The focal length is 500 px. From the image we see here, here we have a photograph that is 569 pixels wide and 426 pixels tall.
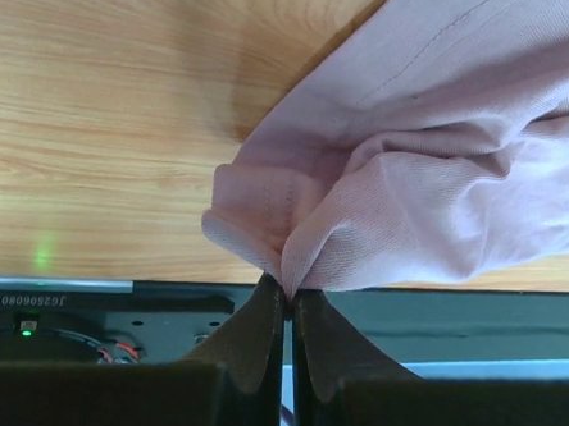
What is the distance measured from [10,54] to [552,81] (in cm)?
15.0

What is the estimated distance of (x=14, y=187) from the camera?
0.180 metres

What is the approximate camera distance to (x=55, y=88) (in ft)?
0.471

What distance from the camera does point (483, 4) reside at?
127 mm

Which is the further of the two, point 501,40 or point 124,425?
point 501,40

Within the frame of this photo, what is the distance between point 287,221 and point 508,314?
0.782ft

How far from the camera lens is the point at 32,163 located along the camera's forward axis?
17.0 centimetres

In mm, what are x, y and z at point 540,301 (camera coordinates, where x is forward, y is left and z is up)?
(314, -162, -56)

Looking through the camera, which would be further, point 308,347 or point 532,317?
point 532,317

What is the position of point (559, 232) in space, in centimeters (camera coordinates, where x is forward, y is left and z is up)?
(21.4, -11.9, -0.8)

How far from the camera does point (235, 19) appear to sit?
0.129 metres

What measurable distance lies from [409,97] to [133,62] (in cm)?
8.0

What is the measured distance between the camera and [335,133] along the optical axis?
0.515 ft

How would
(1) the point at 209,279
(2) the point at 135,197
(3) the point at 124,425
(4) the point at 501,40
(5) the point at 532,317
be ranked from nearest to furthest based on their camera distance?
(3) the point at 124,425 < (4) the point at 501,40 < (2) the point at 135,197 < (1) the point at 209,279 < (5) the point at 532,317

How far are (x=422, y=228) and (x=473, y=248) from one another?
0.131 feet

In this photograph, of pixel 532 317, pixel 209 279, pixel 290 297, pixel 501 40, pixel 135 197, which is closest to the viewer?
pixel 290 297

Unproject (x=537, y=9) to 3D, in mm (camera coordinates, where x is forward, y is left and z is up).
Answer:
(129, -67, 54)

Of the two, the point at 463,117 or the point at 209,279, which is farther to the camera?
the point at 209,279

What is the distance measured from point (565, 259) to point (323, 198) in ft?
0.608

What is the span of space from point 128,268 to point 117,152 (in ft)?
0.275

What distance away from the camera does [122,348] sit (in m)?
0.285

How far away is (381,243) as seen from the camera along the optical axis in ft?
0.471

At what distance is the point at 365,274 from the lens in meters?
0.144
